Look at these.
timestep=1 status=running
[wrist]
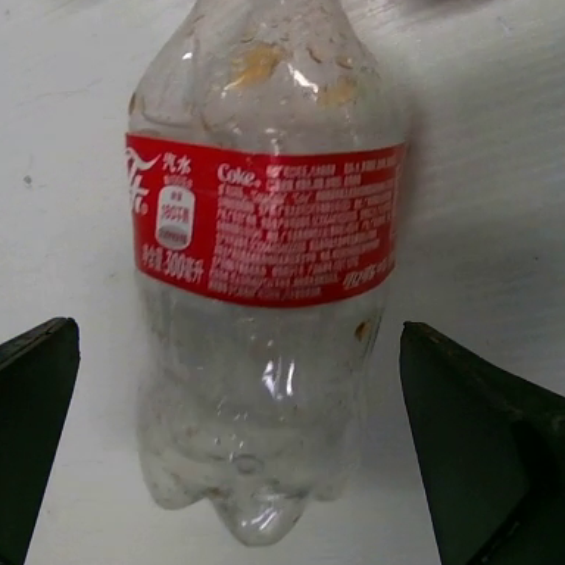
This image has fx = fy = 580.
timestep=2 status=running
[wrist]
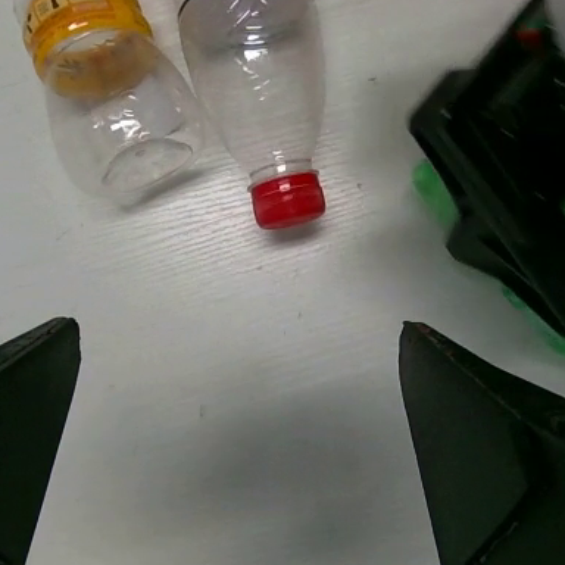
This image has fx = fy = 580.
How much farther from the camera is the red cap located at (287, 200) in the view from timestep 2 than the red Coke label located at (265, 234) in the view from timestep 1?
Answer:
14.0 centimeters.
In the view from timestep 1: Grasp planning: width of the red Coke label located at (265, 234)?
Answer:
3.0 centimeters.
